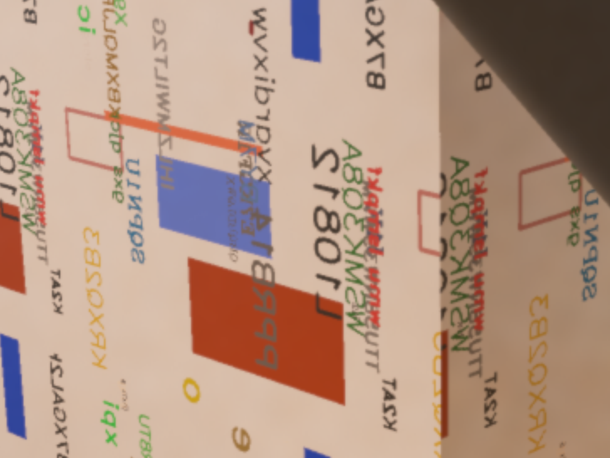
Report the depth difference of the spot at pixel [72, 10] with respect to the spot at pixel [439, 83]. In centimetres, please. Round it. Digits only.
Answer: 7
Report the depth difference of the spot at pixel [10, 423] with respect to the spot at pixel [297, 403]. In centimetres, please. Round it. Digits only.
Answer: 8
Report the depth difference of the spot at pixel [41, 270] with respect to the spot at pixel [431, 393]. In centimetres, please. Round it. Digits only.
Answer: 8
What is the depth value of the spot at pixel [481, 334]? In centimetres, please. Round it. Digits only.
Answer: 34
How far is the spot at pixel [439, 83] away from the spot at pixel [481, 334]? In centimetres, please. Round it. Digits only.
Answer: 5
